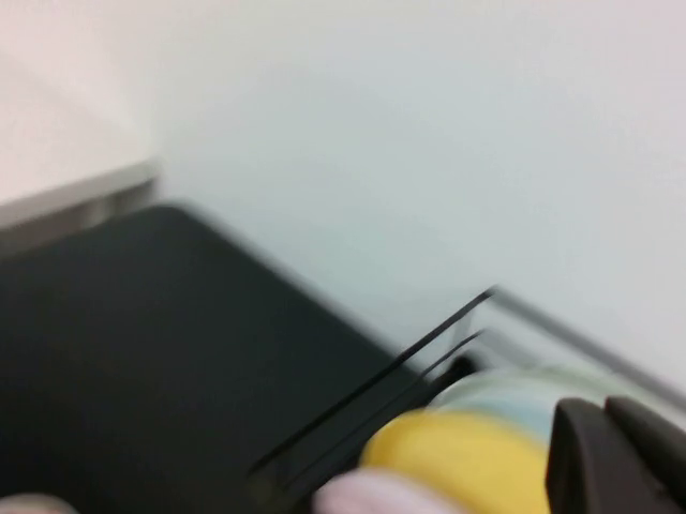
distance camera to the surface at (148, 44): 77.7 cm
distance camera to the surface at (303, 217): 75.1 cm
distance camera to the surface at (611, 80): 46.8 cm
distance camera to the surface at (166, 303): 65.9 cm
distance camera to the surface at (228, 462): 53.0 cm
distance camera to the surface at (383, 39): 57.0 cm
